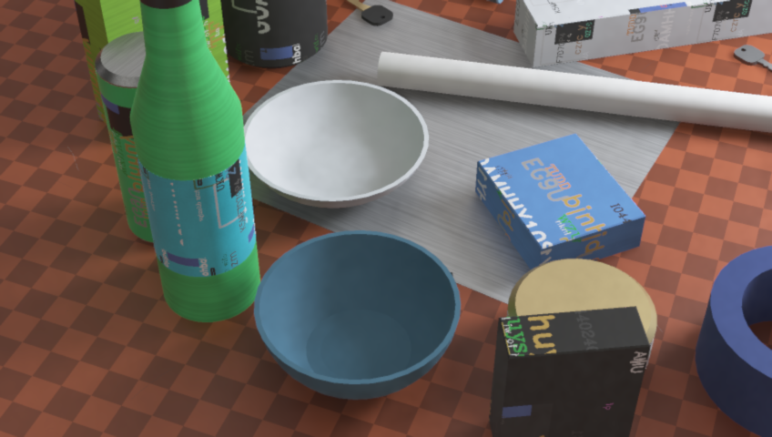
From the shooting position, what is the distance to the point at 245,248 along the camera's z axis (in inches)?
27.26

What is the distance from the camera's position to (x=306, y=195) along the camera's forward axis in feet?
2.59

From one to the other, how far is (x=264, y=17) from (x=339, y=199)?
0.602 ft

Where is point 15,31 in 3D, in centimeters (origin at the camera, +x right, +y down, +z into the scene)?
(-29.3, -14.8, 93.5)

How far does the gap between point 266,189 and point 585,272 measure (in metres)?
0.23

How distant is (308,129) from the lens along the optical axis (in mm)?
834

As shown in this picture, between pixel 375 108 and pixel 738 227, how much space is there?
25.9cm

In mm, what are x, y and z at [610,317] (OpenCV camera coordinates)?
(114, 50, 602)

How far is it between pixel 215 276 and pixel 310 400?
0.299 feet

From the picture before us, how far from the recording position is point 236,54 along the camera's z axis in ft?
2.93

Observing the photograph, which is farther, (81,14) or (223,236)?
(81,14)

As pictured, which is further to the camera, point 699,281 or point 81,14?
point 81,14

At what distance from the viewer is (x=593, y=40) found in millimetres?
894

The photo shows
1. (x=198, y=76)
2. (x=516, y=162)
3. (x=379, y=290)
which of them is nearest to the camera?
(x=198, y=76)

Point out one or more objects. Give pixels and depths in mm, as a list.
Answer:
- bowl (357,313): 714 mm

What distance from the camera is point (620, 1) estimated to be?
89.6 cm

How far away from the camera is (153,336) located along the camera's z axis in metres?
0.71

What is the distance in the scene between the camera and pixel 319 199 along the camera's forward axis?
0.75m
